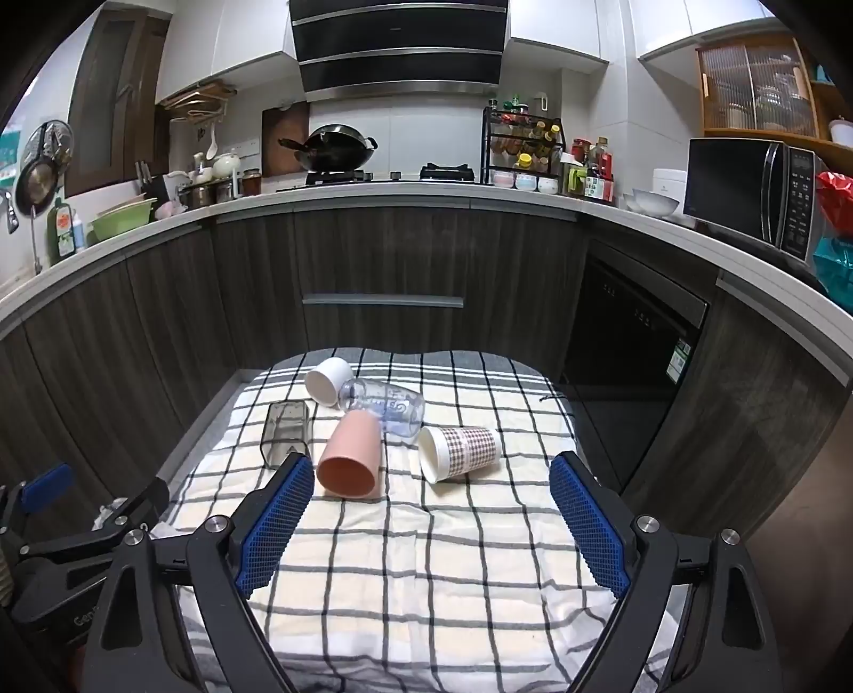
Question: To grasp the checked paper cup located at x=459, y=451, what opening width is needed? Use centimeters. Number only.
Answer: 6.0

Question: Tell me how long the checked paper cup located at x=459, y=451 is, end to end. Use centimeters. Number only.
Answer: 10.8

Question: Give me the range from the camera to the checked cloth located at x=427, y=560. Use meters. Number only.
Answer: 0.310

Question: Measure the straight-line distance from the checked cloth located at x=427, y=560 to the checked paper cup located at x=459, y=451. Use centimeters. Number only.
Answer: 13.6

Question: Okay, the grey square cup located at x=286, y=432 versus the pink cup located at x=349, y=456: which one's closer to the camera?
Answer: pink cup

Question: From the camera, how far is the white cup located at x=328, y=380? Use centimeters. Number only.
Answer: 50.2

